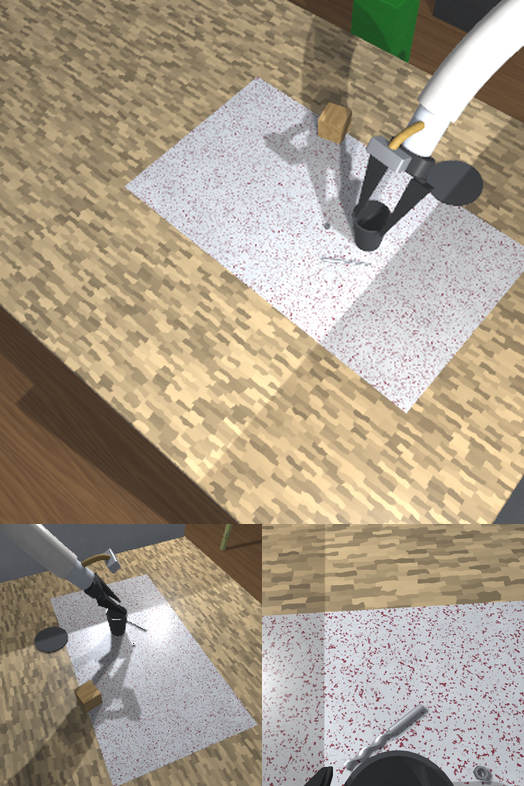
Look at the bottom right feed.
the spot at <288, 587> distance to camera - 317 millimetres
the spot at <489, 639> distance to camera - 284 millimetres
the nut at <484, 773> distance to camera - 212 millimetres
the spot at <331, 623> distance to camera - 289 millimetres
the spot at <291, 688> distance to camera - 247 millimetres
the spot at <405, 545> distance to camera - 364 millimetres
